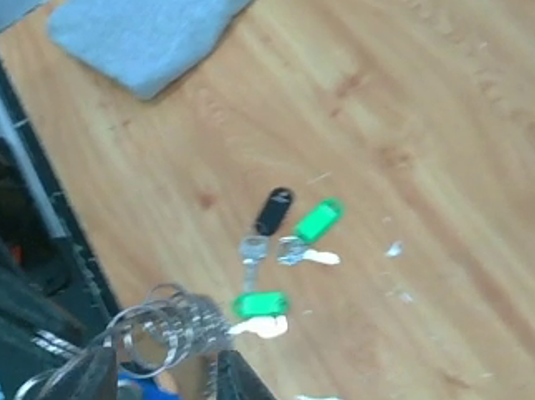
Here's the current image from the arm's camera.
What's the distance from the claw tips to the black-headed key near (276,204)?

My estimate: 438 millimetres.

